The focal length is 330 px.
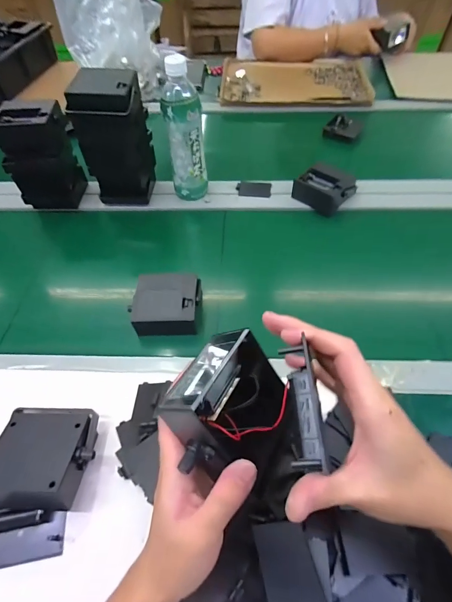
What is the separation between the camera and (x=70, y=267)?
73.6cm

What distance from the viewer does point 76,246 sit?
71.2 centimetres

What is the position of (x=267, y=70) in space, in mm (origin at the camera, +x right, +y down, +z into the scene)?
(124, -692, 979)

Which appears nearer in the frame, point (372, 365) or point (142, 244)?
point (372, 365)

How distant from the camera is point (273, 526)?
28.8cm

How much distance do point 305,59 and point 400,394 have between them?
1.04 metres

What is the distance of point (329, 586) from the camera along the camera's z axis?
0.908ft

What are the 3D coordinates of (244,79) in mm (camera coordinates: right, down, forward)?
(53, -632, 933)

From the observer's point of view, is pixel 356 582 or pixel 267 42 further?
pixel 267 42

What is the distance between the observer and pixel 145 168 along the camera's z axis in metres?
0.58

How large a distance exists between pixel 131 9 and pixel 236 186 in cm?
59.2

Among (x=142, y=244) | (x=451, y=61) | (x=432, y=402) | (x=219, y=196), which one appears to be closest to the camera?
(x=432, y=402)

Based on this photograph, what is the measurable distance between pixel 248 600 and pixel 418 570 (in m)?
0.15

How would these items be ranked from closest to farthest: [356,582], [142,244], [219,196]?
[356,582] < [219,196] < [142,244]

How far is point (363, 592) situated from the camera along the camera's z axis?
10.94 inches

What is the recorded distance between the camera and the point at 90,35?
79.5 centimetres

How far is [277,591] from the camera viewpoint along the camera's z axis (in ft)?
0.84

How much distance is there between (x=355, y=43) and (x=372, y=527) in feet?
3.78

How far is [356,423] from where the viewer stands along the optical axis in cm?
20.0

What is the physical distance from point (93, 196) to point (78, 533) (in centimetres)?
54.3

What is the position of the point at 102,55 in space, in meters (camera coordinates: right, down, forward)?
(-0.316, -0.629, 0.836)

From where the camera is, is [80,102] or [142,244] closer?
[80,102]

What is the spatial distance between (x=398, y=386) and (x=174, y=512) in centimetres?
31.3
